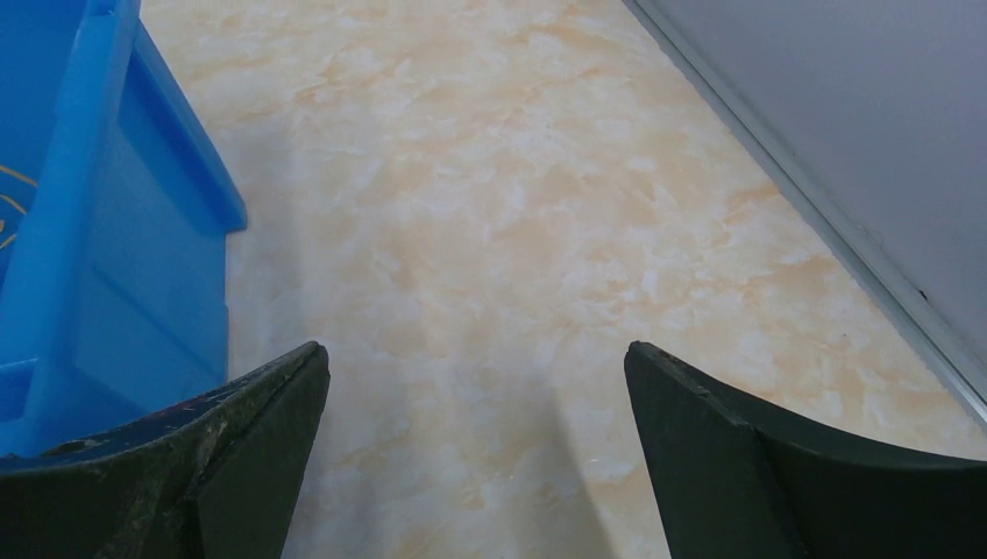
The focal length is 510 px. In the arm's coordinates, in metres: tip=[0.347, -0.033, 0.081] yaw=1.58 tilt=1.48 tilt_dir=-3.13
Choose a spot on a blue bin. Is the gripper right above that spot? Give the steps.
Blue bin: pixel (114, 328)
Where the gripper would land: (482, 429)
Gap right in the picture ≈ -0.098 m
Gap up in the picture ≈ -0.002 m
Picture right, in the arm's axes = (cos(yaw), sin(yaw)) = (cos(1.58), sin(1.58)) = (-0.009, 1.000)
Picture up, in the arm's axes = (-sin(yaw), cos(yaw)) = (-1.000, -0.009)
Move = gap right · picture right + gap up · picture up = -0.098 · (-0.009, 1.000) + (-0.002) · (-1.000, -0.009) = (0.003, -0.098) m
New position = tip + move = (0.347, -0.033) + (0.003, -0.098) = (0.350, -0.131) m
Distance to move = √(0.003² + (-0.098)²) = 0.098 m
Lined up (within 0.02 m)? 0.098 ≥ 0.02, so no
